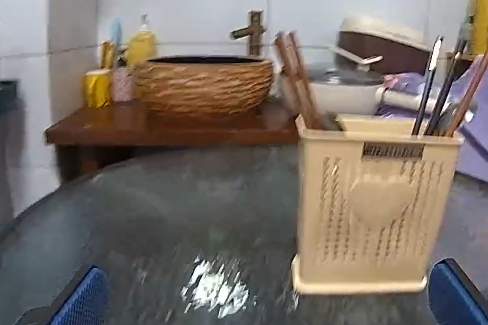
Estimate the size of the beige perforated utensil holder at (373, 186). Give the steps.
Physical span ~ 16.7 cm
Edges: (374, 292), (380, 119)
Span in the image = sqrt((380 - 374)**2 + (292 - 119)**2) = 173 px
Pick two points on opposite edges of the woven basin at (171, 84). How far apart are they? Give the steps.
Physical span ~ 34.9 cm
Edges: (135, 86), (269, 86)
Span in the image = 269 - 135 = 134 px
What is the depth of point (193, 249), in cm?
42.9
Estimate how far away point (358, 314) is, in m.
0.33
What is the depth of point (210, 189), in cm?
59.4
